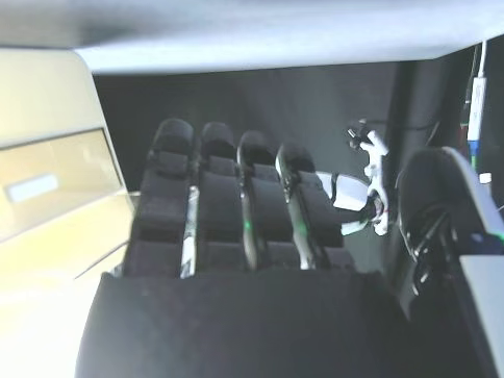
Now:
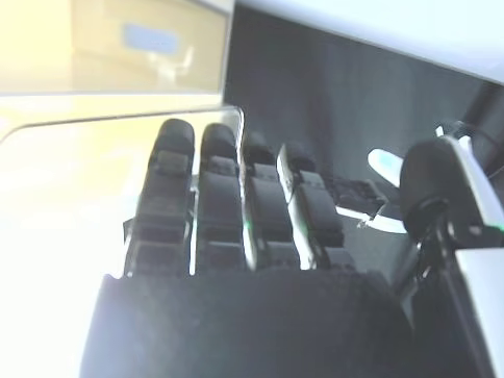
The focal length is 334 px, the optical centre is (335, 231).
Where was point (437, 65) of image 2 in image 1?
[350, 63]
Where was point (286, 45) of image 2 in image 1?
[211, 95]
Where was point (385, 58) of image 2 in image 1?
[301, 75]
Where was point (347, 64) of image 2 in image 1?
[269, 92]
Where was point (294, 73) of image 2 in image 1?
[227, 117]
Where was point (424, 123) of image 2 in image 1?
[358, 119]
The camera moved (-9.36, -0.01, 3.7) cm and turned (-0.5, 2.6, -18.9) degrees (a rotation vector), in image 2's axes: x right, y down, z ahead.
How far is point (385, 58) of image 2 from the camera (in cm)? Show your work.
Same point in image 1: (301, 75)
Lens distortion: small
Corrected for the turn = (301, 75) rotated by (0.5, -2.6, 18.9) degrees = (339, 66)
Shift in x = 339 − 385 = -46 px
Pixels from centre = 339 − 335 = 4 px
Depth = (focal length × move right − pixels from centre × move ahead) / shift = (334 × (-9.36) − 4 × 3.7) / (-46) = (-3126.24 − 14.8) / (-46) = -3141.04 / (-46) = 68.3 cm
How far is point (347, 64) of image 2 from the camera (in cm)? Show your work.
Same point in image 1: (269, 92)
Lens distortion: small
Corrected for the turn = (269, 92) rotated by (0.5, -2.6, 18.9) degrees = (303, 71)
Shift in x = 303 − 347 = -44 px
Pixels from centre = 303 − 335 = -32 px
Depth = (focal length × move right − pixels from centre × move ahead) / shift = (334 × (-9.36) − (-32) × 3.7) / (-44) = (-3126.24 − (-118.4)) / (-44) = -3007.84 / (-44) = 68.4 cm
